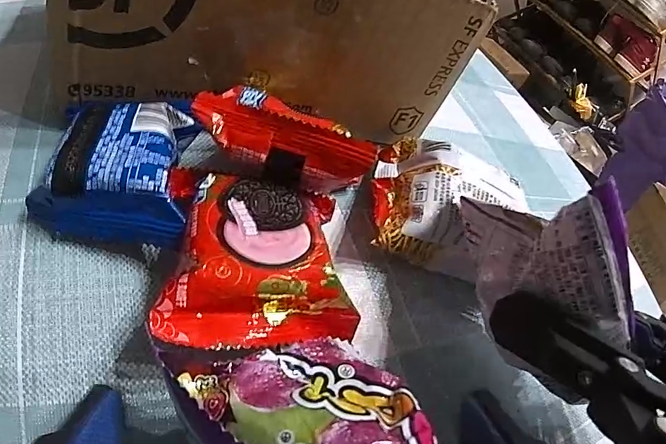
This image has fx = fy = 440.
The maximum extent of the red wafer pack seen at (x=288, y=146) is roughly 67 mm.
The real width of the red wafer pack seen at (x=288, y=146) is roughly 25 mm.
Along the camera's viewing axis, the red wafer pack seen at (x=288, y=146) is 145 mm out.
The camera is separated from the blue pack seen at (x=104, y=187) by 136 mm.
